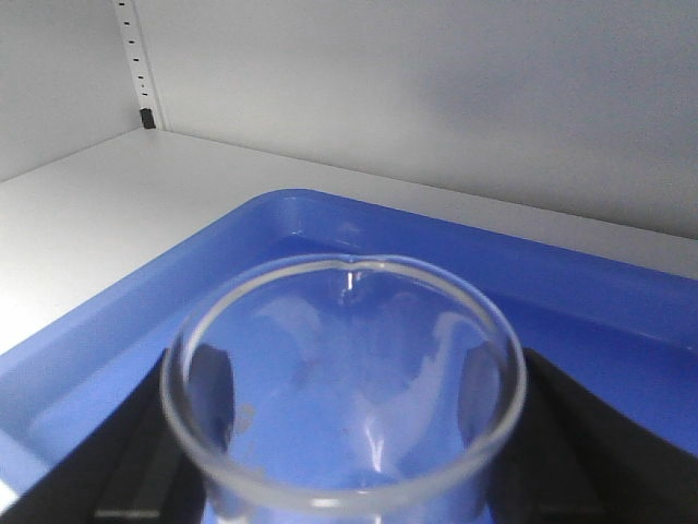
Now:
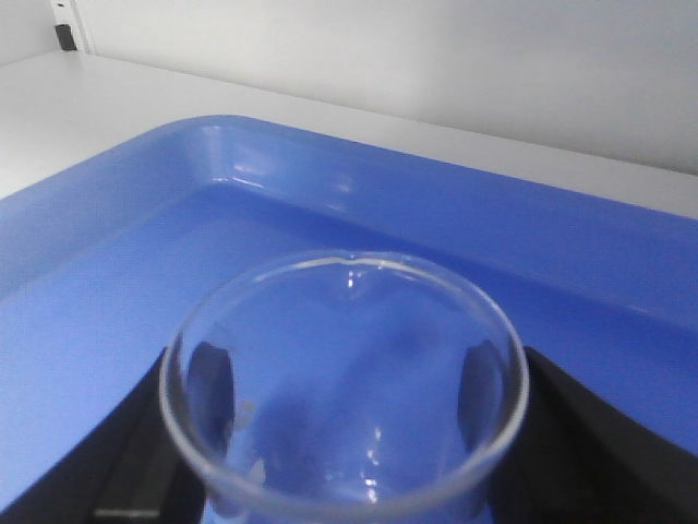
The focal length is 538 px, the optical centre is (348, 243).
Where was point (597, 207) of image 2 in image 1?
[550, 251]
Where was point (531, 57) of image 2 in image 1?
[511, 143]
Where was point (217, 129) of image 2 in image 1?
[294, 199]
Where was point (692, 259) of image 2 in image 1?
[608, 283]
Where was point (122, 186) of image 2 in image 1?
[235, 240]
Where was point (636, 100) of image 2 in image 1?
[585, 174]
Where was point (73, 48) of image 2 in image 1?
[153, 126]
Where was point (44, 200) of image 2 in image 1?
[192, 251]
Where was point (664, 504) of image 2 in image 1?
on the gripper
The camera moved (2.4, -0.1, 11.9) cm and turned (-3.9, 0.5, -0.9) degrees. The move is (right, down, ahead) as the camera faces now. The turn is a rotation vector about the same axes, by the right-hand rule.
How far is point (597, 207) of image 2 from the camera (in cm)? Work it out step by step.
Match in image 1: (550, 251)
Lens distortion: small
Without the rotation = (550, 251) rotated by (3.9, -0.5, 0.9) degrees = (545, 218)
Shift in x = 545 - 597 = -52 px
Pixels from centre = 545 - 348 = 197 px
Depth = (focal length * move right - pixels from centre * move ahead) / shift = (538 * 2.4 - 197 * 11.9) / (-52) = (1291.2 - 2344.3) / (-52) = -1053.1 / (-52) = 20.3 cm
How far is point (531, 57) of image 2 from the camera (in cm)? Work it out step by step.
Match in image 1: (511, 143)
Lens distortion: small
Without the rotation = (511, 143) rotated by (3.9, -0.5, 0.9) degrees = (510, 107)
Shift in y = 107 - 57 = 50 px
Pixels from centre = 107 - 243 = -136 px
Depth = (focal length * move down - pixels from centre * move ahead) / shift = (538 * (-0.1) - (-136) * 11.9) / 50 = (-53.8 - (-1618.4)) / 50 = 1564.6 / 50 = 31.3 cm
